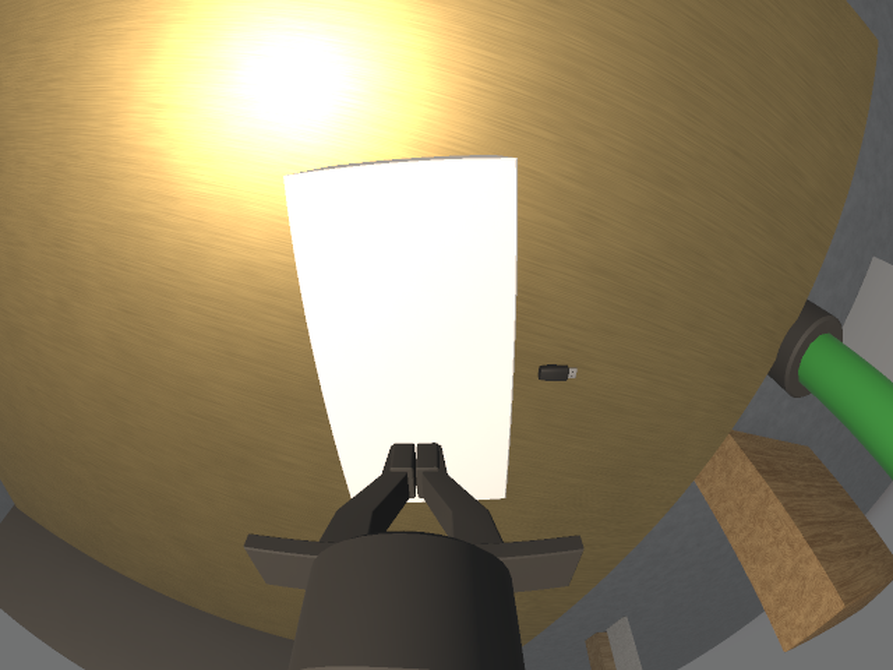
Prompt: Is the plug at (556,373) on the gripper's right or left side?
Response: right

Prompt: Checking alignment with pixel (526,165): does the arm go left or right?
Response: right

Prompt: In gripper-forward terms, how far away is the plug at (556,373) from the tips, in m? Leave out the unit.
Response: 0.123

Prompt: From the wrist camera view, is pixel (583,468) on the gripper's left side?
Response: No.

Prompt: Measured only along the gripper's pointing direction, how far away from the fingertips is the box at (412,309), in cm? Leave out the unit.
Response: 5.3

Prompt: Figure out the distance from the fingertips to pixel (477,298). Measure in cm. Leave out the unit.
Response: 7.5

